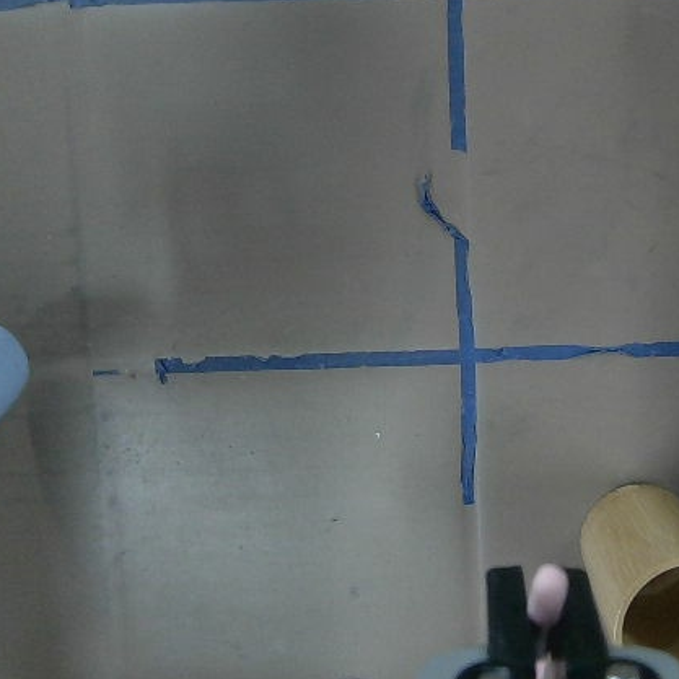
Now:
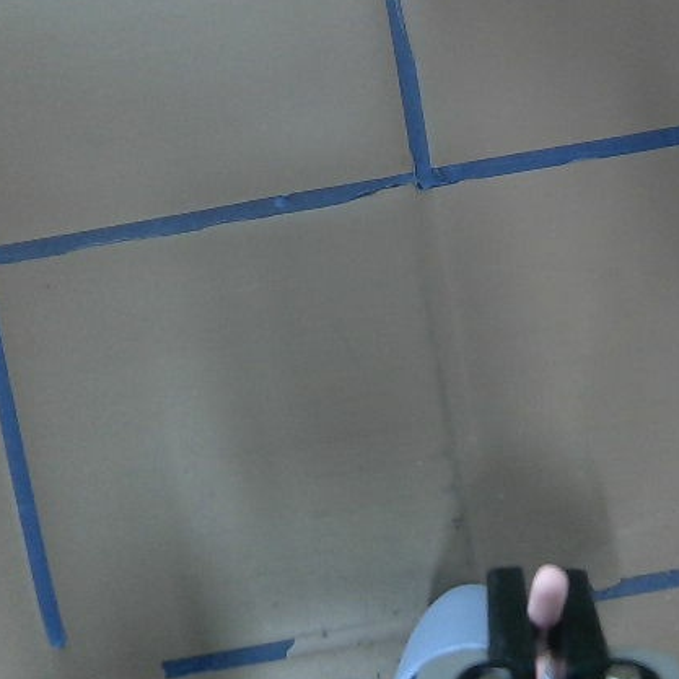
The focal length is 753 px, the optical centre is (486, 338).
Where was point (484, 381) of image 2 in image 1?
[109, 176]
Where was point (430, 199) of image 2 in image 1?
[80, 16]
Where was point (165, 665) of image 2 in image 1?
out of view
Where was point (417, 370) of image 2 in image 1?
[54, 159]
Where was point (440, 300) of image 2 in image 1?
[79, 103]
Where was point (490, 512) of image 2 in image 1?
[104, 286]
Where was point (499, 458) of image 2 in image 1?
[115, 242]
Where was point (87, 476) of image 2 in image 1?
out of view
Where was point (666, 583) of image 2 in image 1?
[243, 366]
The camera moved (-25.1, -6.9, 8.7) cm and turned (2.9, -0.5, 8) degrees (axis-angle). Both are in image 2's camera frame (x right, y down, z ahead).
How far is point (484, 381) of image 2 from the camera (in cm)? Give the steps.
Same point in image 1: (109, 176)
Lens distortion: small
With the camera's turn undone = (109, 176) rotated by (-2.9, 0.5, -8) degrees = (104, 269)
Disparity in x = 104 - 484 = -380 px
Pixels from centre = 104 - 486 = -382 px
Depth = (focal length × move right - pixels from centre × move ahead) / disparity = (753 × (-25.1) - (-382) × 8.7) / (-380) = (-18900.3 - (-3323.4)) / (-380) = -15576.9 / (-380) = 41.0 cm
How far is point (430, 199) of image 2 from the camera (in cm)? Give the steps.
Same point in image 1: (80, 16)
Lens distortion: small
With the camera's turn undone = (80, 16) rotated by (-2.9, 0.5, -8) degrees = (58, 119)
Disparity in x = 58 - 430 = -372 px
Pixels from centre = 58 - 486 = -428 px
Depth = (focal length × move right - pixels from centre × move ahead) / disparity = (753 × (-25.1) - (-428) × 8.7) / (-372) = (-18900.3 - (-3723.6)) / (-372) = -15176.7 / (-372) = 40.8 cm
